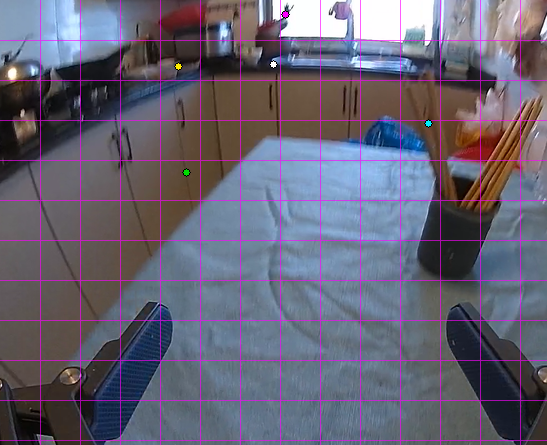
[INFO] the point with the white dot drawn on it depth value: 1.48 metres
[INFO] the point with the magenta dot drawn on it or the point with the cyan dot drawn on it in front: the point with the cyan dot drawn on it
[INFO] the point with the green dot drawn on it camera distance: 1.52 metres
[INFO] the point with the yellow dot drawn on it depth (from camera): 1.42 metres
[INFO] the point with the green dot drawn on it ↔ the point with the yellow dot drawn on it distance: 0.53 metres
